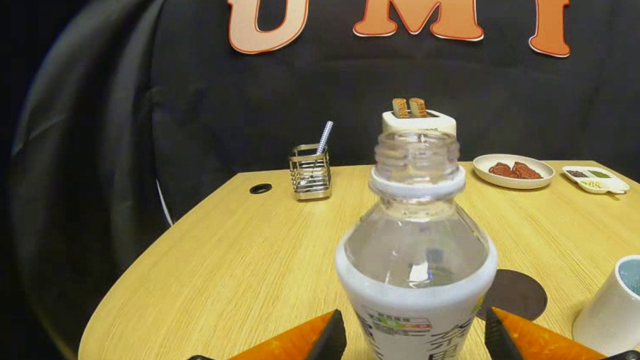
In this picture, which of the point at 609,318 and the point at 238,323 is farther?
the point at 238,323

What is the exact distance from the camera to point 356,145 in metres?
0.743

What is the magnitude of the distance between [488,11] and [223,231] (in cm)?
88.0

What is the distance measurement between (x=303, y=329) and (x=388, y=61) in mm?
706

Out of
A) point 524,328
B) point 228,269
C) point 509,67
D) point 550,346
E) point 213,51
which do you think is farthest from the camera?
point 213,51

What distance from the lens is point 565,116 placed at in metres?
0.600

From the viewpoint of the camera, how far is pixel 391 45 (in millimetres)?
636

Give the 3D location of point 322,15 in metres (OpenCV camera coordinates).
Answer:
(-0.039, -0.502, 0.640)

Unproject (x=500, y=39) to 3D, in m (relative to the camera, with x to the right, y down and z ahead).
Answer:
(0.451, -0.471, 0.568)

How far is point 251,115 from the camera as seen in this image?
77.0 cm

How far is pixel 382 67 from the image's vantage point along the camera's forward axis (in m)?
0.660

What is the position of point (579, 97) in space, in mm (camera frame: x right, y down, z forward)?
(774, -338, 564)

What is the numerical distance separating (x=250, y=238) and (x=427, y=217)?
0.383m

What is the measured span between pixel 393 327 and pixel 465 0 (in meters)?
0.852

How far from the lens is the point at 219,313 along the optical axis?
280mm

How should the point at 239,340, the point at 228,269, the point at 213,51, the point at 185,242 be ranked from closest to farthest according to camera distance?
the point at 239,340 < the point at 228,269 < the point at 185,242 < the point at 213,51

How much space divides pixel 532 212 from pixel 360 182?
34.2 cm

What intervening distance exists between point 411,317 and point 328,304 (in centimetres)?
21.2

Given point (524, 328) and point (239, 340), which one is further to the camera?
point (239, 340)

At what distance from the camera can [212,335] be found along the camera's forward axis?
0.246 m

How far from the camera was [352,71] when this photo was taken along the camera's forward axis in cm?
67.7

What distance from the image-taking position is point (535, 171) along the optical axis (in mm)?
492

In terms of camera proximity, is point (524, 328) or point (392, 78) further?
point (392, 78)
